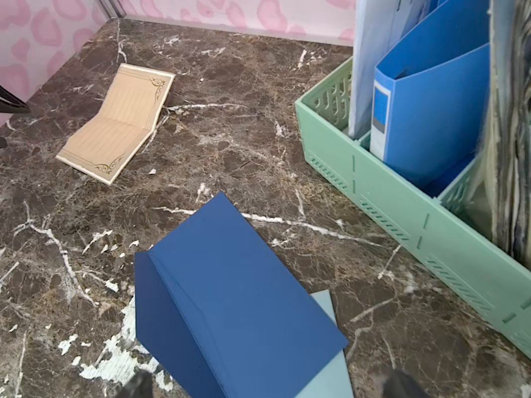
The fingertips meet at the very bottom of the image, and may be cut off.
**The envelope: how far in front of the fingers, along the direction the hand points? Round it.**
19 cm.

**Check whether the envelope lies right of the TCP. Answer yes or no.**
No.

